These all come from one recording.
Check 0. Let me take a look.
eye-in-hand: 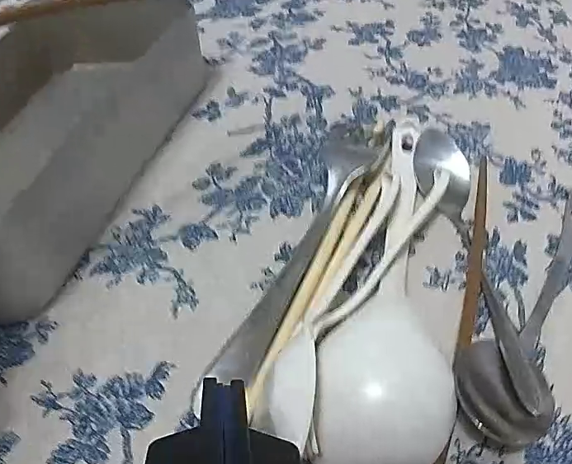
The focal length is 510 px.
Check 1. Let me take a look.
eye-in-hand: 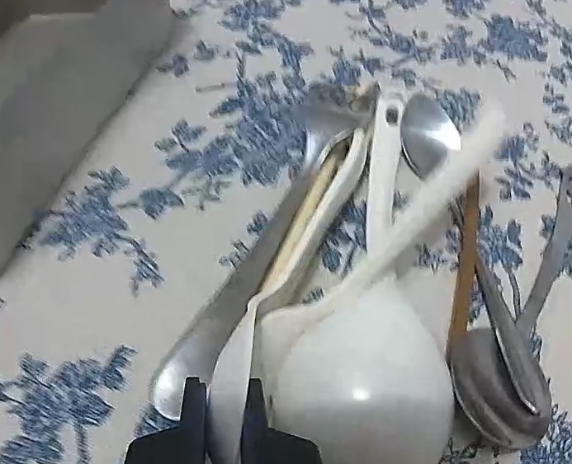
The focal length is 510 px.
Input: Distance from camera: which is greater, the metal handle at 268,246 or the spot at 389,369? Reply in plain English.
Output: The metal handle at 268,246 is further.
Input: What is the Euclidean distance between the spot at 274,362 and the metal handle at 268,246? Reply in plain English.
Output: Around 2.0 inches.
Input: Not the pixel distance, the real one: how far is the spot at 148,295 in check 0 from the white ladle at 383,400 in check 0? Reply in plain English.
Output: 4.1 inches or so.
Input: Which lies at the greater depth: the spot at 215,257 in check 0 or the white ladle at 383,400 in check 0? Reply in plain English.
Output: The spot at 215,257 in check 0 is more distant.
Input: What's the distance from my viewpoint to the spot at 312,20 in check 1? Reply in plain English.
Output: That's 11.5 inches.
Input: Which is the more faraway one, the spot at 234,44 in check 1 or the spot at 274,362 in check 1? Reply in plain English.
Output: The spot at 234,44 in check 1, by depth.
